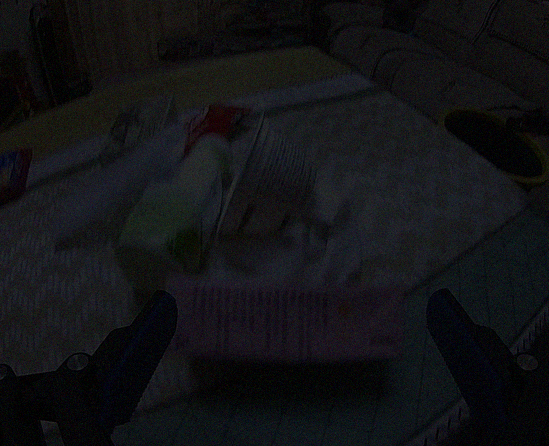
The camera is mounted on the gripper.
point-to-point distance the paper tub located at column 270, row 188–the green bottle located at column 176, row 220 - 6.4 centimetres
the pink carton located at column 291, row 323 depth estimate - 14.8 centimetres
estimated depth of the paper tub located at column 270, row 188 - 20.8 centimetres
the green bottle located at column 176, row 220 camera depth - 19.8 centimetres
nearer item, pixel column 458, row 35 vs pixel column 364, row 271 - Pixel column 364, row 271
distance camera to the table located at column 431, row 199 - 30.0 centimetres
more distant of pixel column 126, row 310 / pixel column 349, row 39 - Pixel column 349, row 39
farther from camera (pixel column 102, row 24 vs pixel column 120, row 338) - Pixel column 102, row 24
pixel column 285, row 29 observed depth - 240.7 centimetres
